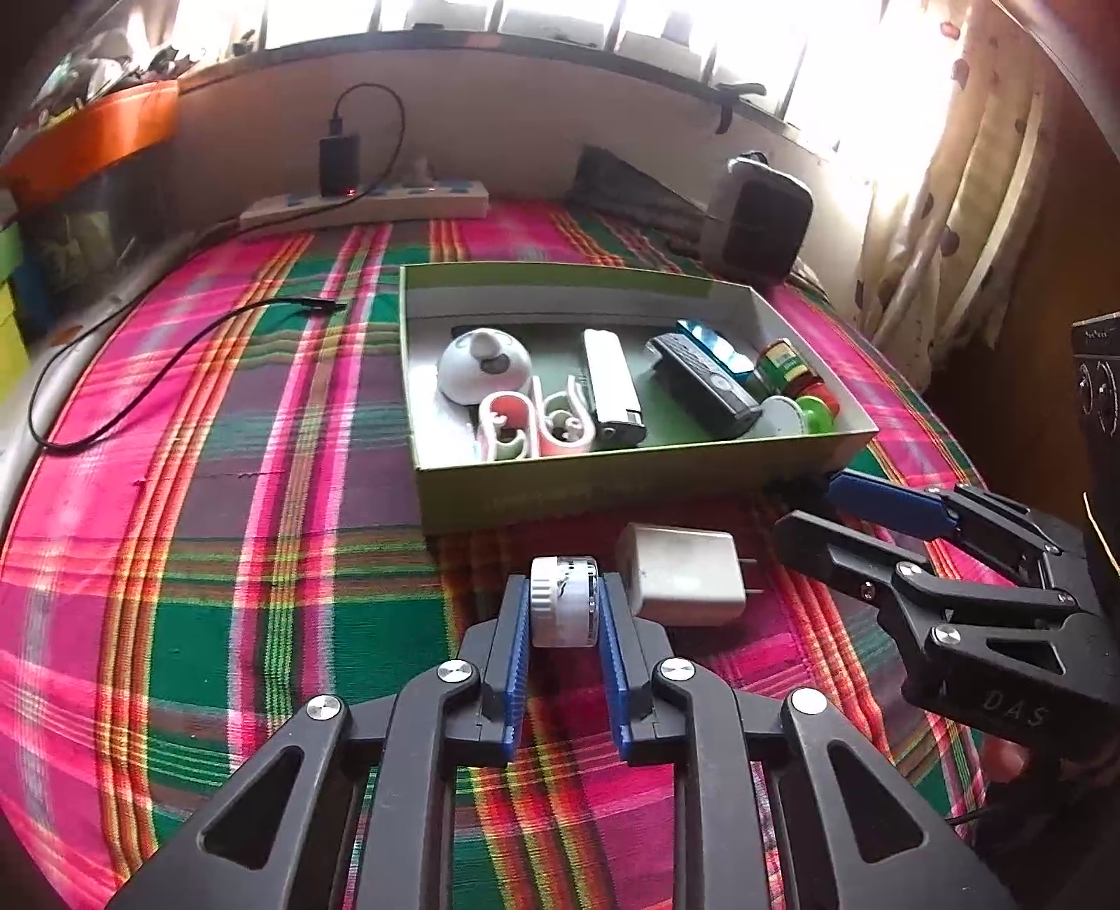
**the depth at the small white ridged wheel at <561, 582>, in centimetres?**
I'd estimate 10.8 cm.

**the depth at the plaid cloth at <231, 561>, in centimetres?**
I'd estimate 12.1 cm.

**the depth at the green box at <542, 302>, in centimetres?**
I'd estimate 24.4 cm.

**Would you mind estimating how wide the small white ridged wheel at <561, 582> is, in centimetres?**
I'd say 1.8 cm.

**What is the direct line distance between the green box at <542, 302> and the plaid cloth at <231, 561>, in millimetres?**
I get 212 mm.

